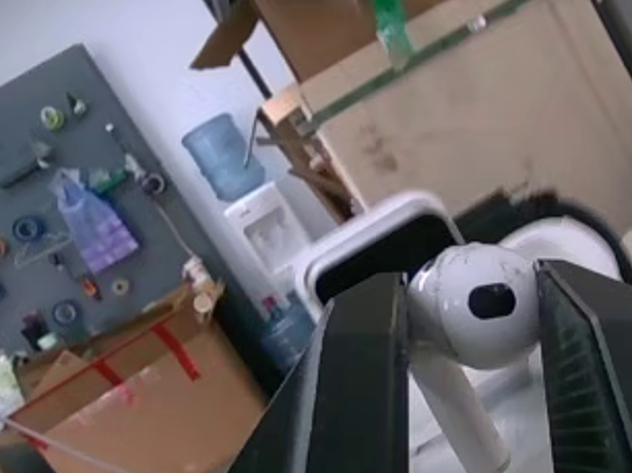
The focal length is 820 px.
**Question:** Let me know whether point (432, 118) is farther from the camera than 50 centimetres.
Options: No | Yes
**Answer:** Yes

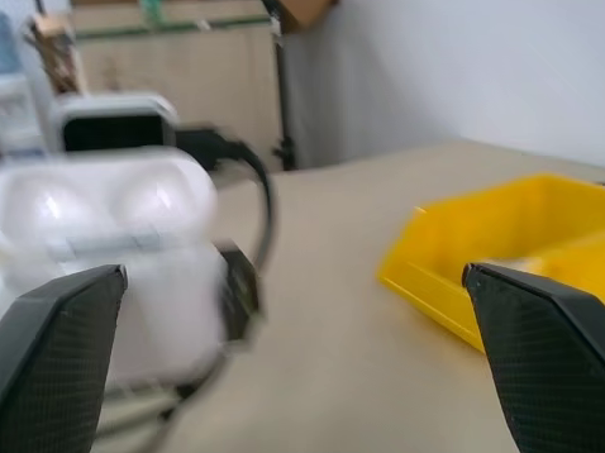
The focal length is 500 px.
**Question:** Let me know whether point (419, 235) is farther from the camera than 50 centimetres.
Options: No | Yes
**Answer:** No

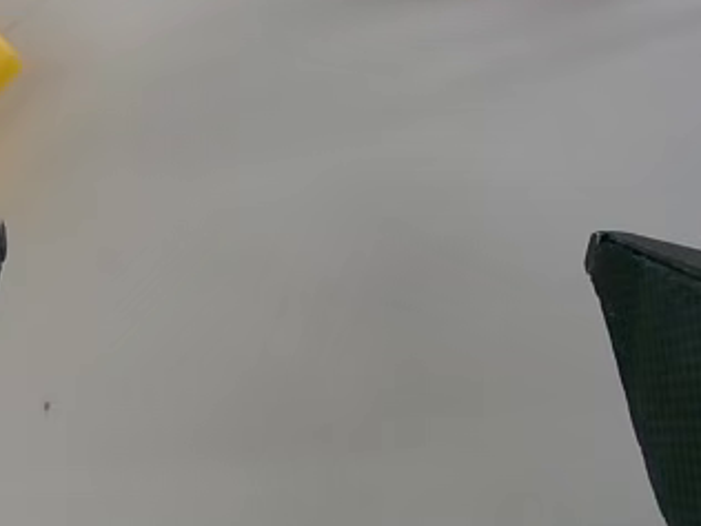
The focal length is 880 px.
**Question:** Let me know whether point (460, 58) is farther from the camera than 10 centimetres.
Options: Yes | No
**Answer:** Yes

